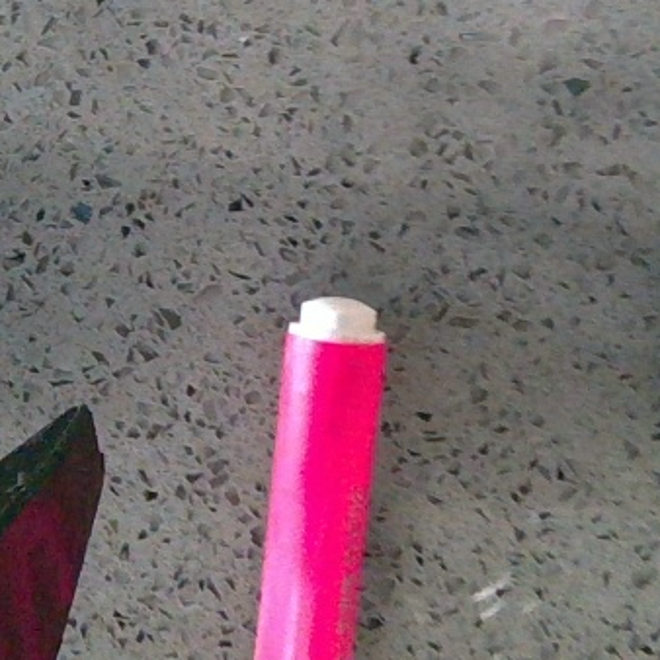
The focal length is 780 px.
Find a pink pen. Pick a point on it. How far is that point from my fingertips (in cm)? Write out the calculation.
Where the fingertips would meet: pixel (401, 434), depth ≈ 10.0 cm
Pink pen: pixel (332, 348), depth ≈ 11.9 cm
Forward = object depth - fingertip depth = 11.9 - 10.0 = 1.9 cm
Right of the fingertips ≈ -0.9 cm
Down from the fingertips ≈ -0.9 cm
Distance = sqrt(forward^2 + right^2 + down^2) = sqrt(1.9^2 + (-0.9)^2 + (-0.9)^2) = 2.3 cm
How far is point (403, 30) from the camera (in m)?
0.129
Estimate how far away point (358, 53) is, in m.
0.130
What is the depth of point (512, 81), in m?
0.127
